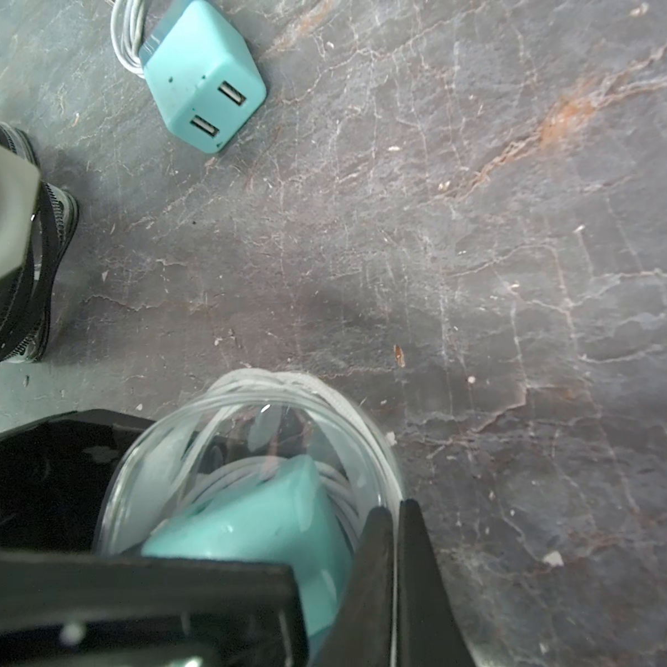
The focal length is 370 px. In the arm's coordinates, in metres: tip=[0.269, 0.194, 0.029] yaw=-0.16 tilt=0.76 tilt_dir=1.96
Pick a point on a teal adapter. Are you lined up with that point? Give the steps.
Teal adapter: pixel (200, 70)
Where the gripper would land if it went straight down: (391, 536)
Offset right in the picture ≈ -0.079 m
Offset up in the picture ≈ 0.147 m
Picture right, in the arm's axes = (cos(yaw), sin(yaw)) = (cos(-0.16), sin(-0.16)) = (0.987, -0.159)
Picture up, in the arm's axes = (-sin(yaw), cos(yaw)) = (0.159, 0.987)
Move = offset right × picture right + offset up × picture up = -0.079 × (0.987, -0.159) + 0.147 × (0.159, 0.987) = (-0.055, 0.158) m
New position = tip + move = (0.269, 0.194) + (-0.055, 0.158) = (0.214, 0.352) m
Distance to move = √((-0.055)² + 0.158²) = 0.167 m
Lined up (within 0.02 m)? 0.167 ≥ 0.02, so no
